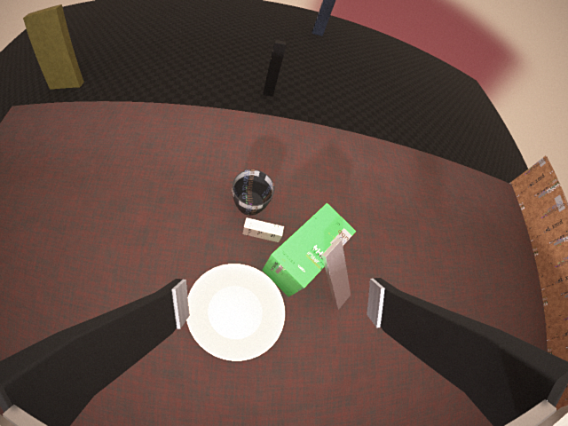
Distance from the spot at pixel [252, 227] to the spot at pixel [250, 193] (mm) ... 93
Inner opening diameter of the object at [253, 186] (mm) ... 73
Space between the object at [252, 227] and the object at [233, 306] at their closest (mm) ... 63
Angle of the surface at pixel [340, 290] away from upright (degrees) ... 39
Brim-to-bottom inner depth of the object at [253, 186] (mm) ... 60
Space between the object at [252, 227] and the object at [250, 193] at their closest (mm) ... 13
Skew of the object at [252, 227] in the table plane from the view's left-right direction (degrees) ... 9
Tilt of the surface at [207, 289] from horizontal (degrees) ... 27
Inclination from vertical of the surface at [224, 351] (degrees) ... 63
